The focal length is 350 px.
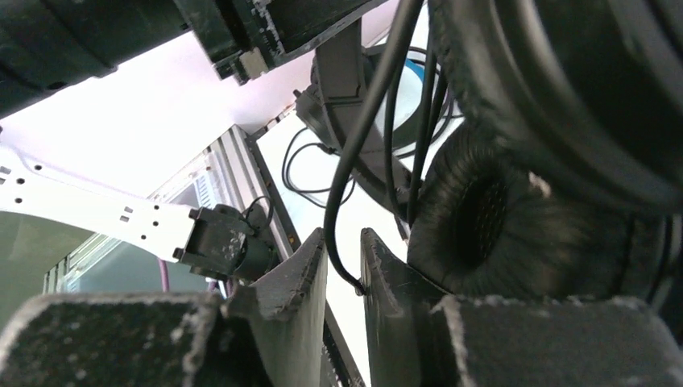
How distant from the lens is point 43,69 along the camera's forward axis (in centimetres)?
11.3

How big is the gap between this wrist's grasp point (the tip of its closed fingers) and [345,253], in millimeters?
328

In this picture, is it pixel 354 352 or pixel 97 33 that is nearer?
pixel 97 33

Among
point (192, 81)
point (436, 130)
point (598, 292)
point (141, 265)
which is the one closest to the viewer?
point (598, 292)

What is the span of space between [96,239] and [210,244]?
0.540 m

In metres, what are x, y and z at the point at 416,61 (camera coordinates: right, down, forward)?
(0.110, -0.202, 0.528)

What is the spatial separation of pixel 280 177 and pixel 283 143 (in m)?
0.070

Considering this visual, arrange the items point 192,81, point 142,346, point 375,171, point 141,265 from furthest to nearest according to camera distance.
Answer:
point 141,265 → point 192,81 → point 375,171 → point 142,346

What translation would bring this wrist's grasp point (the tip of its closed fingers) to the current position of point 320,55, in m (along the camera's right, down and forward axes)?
(-0.010, -0.082, 0.012)

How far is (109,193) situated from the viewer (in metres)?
0.362

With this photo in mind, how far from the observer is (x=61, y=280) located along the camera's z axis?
2.485 ft

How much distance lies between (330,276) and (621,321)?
1.471 ft

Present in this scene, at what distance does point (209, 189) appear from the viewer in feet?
2.136

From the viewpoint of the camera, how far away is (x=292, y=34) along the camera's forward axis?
138mm

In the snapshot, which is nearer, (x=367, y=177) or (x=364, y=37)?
(x=367, y=177)

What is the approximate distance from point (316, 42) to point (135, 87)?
1.831 ft

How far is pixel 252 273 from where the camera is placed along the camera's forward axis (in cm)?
47.5

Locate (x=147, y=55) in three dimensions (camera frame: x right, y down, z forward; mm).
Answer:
(-312, -220, 545)

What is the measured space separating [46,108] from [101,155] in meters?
0.113

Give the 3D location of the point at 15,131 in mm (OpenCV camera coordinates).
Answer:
(-527, -100, 550)

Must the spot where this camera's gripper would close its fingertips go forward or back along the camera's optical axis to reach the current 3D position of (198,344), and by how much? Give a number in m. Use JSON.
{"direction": "back", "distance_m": 0.111}

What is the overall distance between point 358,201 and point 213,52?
0.390 m

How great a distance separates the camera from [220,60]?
0.116 metres

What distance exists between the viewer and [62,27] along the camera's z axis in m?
0.107

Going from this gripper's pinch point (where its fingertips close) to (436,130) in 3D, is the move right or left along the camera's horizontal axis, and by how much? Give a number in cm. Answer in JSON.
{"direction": "right", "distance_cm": 13.0}

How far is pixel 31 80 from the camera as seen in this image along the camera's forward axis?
0.114m

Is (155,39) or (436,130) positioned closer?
(155,39)
